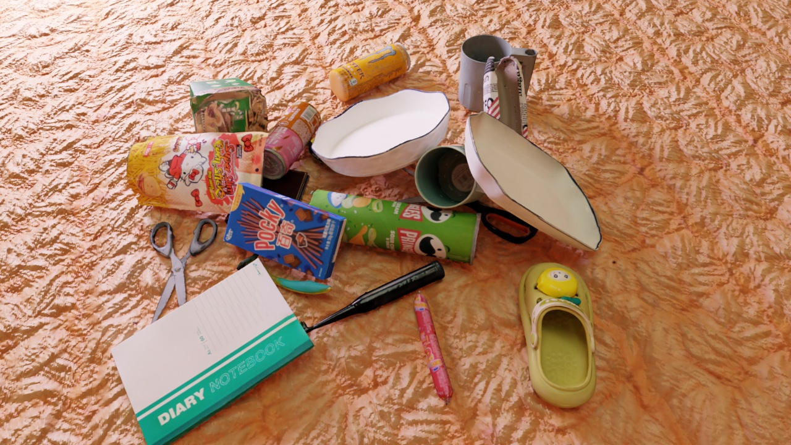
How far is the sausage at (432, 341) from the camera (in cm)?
69.0
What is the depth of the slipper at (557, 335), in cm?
67.3
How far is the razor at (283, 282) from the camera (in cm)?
75.0
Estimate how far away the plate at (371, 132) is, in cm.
81.6
